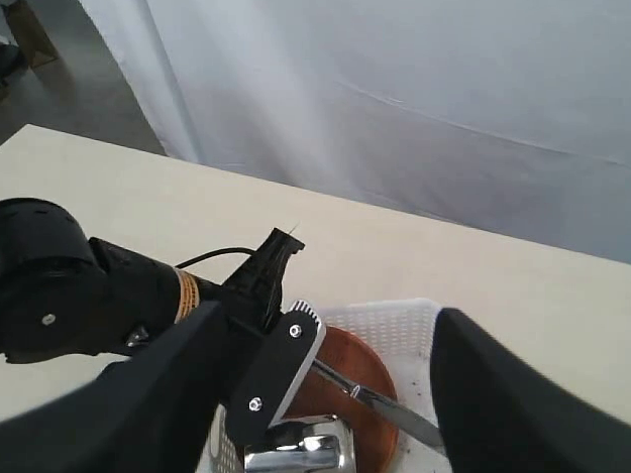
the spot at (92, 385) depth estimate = 78 mm
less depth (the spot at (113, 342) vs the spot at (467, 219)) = The spot at (113, 342)
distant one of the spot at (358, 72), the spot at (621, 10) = The spot at (358, 72)
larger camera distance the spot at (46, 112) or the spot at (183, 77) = The spot at (46, 112)
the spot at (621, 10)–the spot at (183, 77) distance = 796 mm
